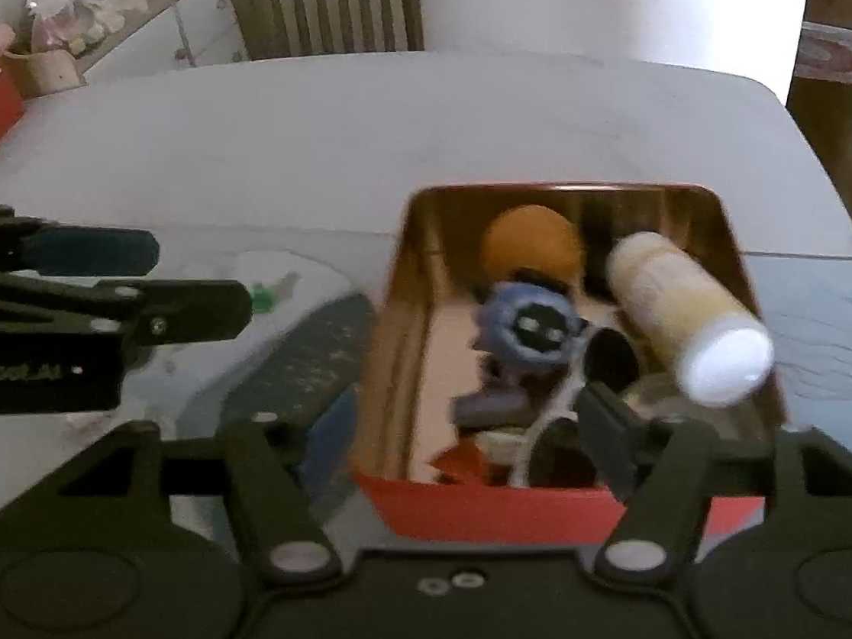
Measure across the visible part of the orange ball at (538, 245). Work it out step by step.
Real size ≈ 5.7 cm
Endpoints: (480, 240), (583, 250)
Apparent size = √((583 - 480)² + (250 - 240)²) = 103 px
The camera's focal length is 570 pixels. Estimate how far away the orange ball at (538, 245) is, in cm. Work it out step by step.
Distance = focal length × real size / apparent size = 570 × 5.7 / 103 = 31.5 cm
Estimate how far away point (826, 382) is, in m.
0.278
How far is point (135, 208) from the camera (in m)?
0.459
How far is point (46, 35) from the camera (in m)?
0.703
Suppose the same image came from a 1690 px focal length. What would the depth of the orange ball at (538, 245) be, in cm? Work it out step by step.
Distance = focal length × real size / apparent size = 1690 × 5.7 / 103 = 93.5 cm
